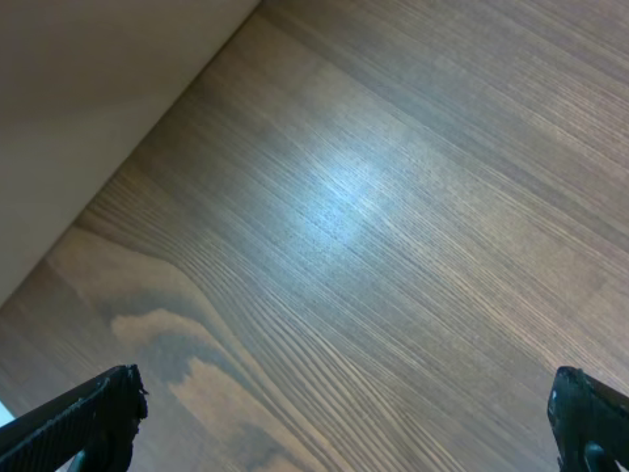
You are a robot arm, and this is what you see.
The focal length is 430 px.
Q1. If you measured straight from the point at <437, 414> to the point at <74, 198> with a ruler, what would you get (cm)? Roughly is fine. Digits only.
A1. 45

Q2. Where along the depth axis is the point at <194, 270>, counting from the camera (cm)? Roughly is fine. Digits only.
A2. 47

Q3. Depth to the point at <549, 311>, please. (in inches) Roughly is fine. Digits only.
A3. 15

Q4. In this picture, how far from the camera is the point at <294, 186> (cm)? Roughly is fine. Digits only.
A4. 46

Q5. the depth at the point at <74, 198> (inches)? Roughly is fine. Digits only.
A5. 19

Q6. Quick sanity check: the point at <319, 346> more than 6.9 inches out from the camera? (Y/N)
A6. Y

